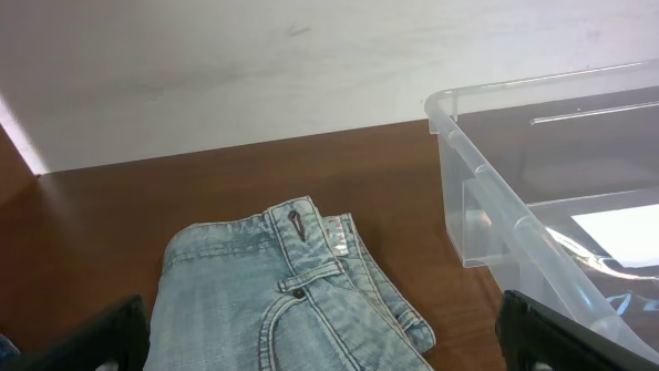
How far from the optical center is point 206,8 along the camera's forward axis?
523 millimetres

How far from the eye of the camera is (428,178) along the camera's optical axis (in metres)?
0.45

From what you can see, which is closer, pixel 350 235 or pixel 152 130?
pixel 350 235

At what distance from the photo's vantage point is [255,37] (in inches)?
21.40

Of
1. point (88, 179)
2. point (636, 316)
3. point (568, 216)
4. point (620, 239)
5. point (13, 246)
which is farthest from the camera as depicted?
point (88, 179)

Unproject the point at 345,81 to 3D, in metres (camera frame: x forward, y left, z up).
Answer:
(0.580, -0.025, 0.167)

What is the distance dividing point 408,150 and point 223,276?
335mm

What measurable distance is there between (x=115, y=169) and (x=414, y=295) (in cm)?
56.6

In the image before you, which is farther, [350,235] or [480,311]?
[350,235]

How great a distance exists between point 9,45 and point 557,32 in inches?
33.08

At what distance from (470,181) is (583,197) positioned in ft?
0.75

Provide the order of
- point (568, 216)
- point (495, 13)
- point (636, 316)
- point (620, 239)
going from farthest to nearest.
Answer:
point (495, 13) → point (568, 216) → point (620, 239) → point (636, 316)

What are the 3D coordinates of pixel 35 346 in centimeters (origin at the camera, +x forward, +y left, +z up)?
(31.9, 26.5, -14.5)

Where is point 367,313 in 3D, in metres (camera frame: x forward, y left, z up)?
(0.255, -0.027, -0.091)

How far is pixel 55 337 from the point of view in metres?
0.32

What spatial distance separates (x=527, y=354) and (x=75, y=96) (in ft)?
2.32

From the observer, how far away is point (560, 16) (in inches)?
21.05

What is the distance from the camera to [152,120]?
1.989ft

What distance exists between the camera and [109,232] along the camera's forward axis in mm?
462

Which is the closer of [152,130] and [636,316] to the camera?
[636,316]

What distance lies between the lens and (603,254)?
1.006ft

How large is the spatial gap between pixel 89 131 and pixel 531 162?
26.42 inches

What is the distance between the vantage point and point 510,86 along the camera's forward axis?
309mm
